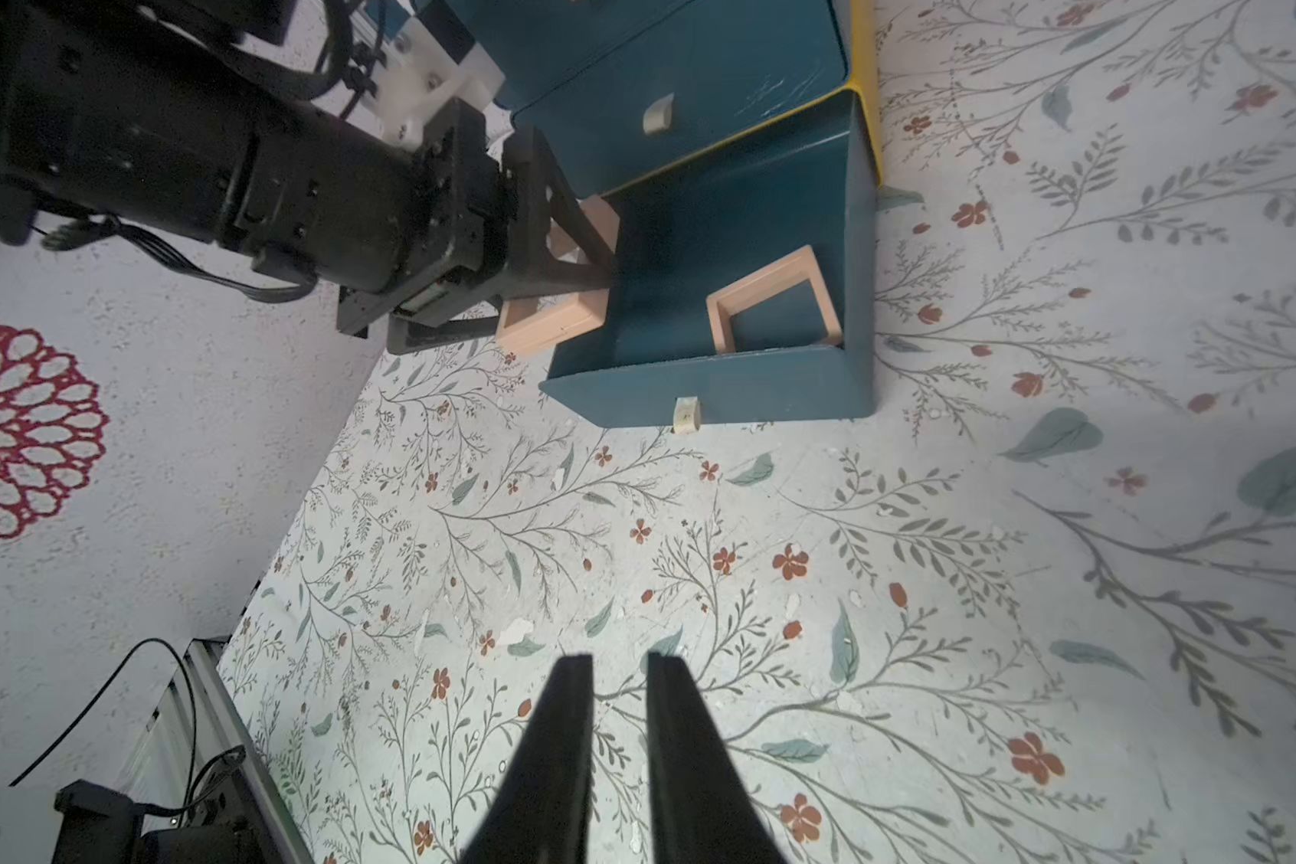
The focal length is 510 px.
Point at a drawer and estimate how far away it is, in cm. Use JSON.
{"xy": [743, 54], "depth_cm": 26.2}
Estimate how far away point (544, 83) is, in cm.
28.4
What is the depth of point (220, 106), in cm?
16.1
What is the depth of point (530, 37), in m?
0.264
